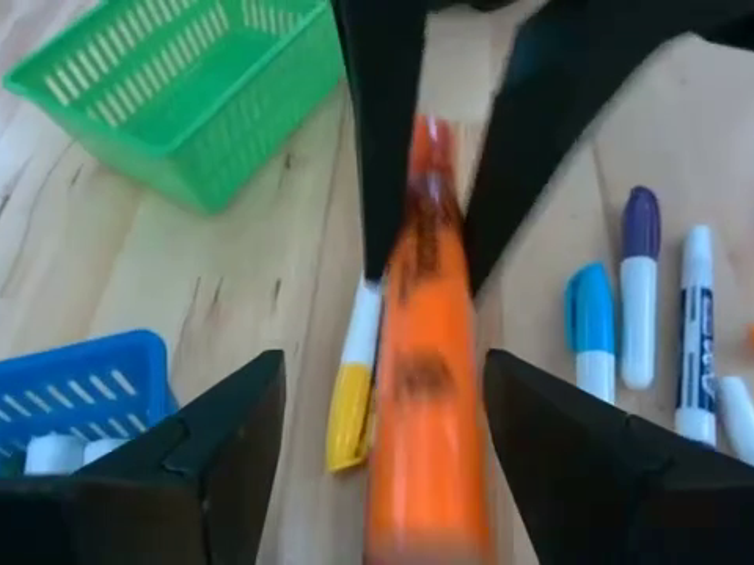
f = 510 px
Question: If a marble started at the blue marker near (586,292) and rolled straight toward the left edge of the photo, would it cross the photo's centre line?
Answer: Yes.

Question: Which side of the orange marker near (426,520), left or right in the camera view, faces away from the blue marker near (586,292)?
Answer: Left.

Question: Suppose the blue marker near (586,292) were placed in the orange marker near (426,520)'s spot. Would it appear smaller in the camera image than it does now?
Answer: No.

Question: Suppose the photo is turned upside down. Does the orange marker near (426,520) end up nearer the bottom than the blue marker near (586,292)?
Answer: No.

